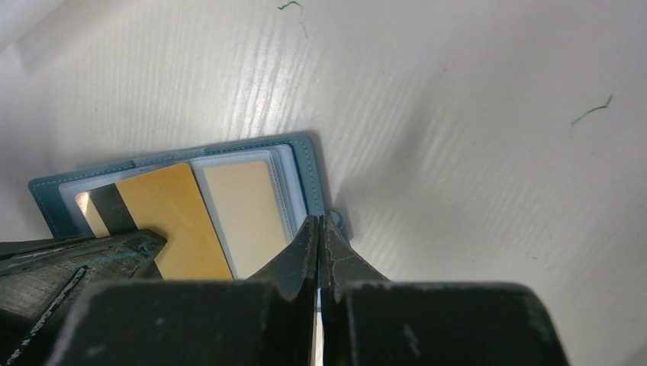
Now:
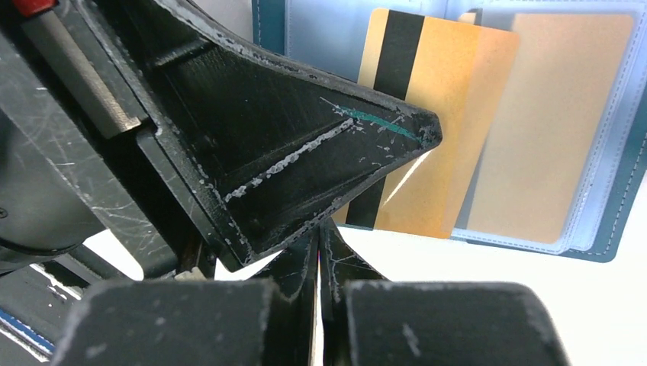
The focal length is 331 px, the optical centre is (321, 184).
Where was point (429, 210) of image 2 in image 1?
hidden
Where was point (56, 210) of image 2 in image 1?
out of view
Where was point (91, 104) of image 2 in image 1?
out of view
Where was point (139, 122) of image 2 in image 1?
out of view
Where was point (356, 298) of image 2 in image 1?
on the gripper
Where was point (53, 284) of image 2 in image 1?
out of view
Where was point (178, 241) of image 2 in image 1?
out of view
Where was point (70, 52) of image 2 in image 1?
out of view
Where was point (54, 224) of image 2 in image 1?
out of view
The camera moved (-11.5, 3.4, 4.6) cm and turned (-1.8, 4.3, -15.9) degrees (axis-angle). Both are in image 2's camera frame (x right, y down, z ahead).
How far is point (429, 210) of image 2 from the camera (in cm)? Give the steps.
Match in image 1: hidden, so can't triangulate
Depth by eye ≈ 14.2 cm
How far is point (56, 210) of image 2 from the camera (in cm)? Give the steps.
Match in image 1: out of view, so can't triangulate
Depth by eye ≈ 8.8 cm
